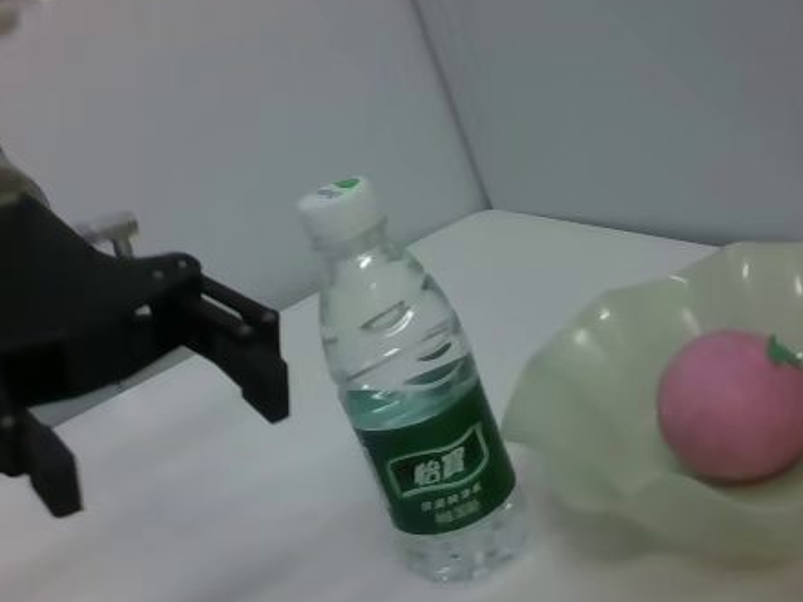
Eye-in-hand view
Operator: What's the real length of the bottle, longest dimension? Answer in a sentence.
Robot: I'd guess 177mm.
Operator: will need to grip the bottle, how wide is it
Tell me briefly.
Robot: Approximately 56mm.
